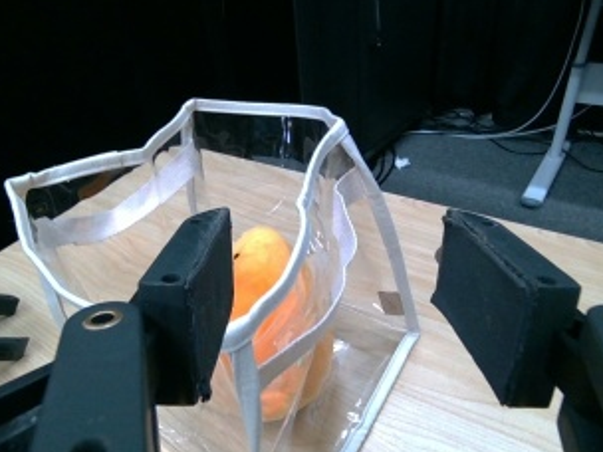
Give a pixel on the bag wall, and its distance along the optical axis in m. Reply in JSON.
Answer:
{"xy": [348, 355], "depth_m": 0.387}

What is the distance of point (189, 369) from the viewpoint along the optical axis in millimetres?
77

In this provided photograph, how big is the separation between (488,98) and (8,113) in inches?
73.85

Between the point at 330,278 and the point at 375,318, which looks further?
the point at 375,318

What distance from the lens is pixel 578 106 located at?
172.7cm

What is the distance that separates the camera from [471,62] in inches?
76.38

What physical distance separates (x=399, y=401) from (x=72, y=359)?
13.09 inches

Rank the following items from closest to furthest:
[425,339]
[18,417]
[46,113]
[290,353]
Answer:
[18,417] < [290,353] < [425,339] < [46,113]

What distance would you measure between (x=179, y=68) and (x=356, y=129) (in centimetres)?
67.1

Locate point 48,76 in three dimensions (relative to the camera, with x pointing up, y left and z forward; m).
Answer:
(0.368, 0.621, 1.050)

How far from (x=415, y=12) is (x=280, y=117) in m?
1.556

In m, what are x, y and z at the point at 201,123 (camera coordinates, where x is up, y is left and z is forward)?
(0.096, 0.094, 0.403)

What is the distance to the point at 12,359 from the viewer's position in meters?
0.427

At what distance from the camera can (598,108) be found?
1802 millimetres

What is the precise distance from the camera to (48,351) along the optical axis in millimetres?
439

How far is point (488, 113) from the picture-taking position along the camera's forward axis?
6.749 ft

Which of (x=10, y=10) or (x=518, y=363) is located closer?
(x=518, y=363)

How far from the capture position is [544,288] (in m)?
0.072
